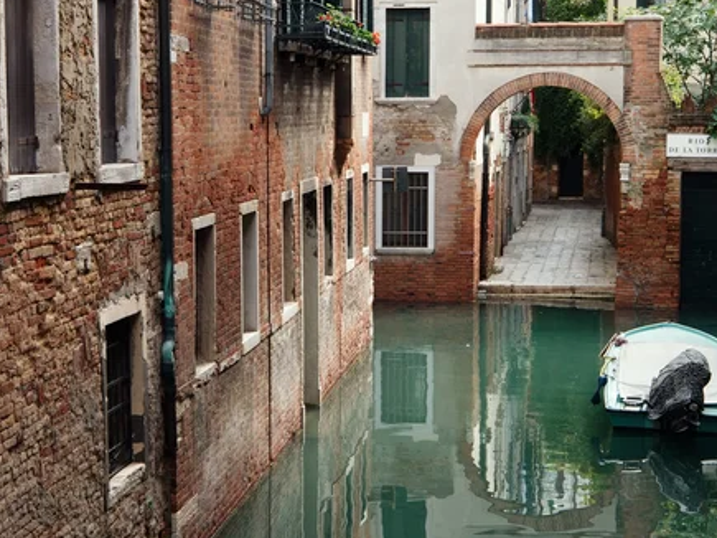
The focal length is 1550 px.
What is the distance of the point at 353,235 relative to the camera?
66.7 feet

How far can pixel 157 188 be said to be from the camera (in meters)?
10.4

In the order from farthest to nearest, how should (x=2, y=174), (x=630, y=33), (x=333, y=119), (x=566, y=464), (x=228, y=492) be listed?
(x=630, y=33), (x=333, y=119), (x=566, y=464), (x=228, y=492), (x=2, y=174)

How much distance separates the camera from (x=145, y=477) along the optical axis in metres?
10.1

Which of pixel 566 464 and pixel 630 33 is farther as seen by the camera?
pixel 630 33

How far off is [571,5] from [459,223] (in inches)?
639

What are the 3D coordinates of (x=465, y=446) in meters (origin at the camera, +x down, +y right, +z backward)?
(1.83, 1.11, -15.99)

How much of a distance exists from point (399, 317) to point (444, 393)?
20.7ft

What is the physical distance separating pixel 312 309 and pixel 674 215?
10.4m

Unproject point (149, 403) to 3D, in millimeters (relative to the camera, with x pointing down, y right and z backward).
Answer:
(886, -1380, -10192)

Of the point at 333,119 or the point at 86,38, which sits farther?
the point at 333,119

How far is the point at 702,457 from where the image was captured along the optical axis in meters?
15.7

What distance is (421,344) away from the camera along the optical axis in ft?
73.4

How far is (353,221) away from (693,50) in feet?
30.5

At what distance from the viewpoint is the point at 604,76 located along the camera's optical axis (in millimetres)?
26017

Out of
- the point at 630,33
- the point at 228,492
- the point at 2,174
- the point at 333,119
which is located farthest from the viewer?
the point at 630,33

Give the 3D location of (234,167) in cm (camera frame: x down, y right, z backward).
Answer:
(-83, -101, -1269)

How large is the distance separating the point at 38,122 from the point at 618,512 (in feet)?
23.9

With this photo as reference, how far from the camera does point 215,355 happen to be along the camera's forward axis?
12.0 metres

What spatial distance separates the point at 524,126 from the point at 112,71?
88.0 ft

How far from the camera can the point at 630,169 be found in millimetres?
25600

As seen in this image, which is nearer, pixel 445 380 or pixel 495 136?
pixel 445 380

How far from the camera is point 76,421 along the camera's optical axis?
29.0ft
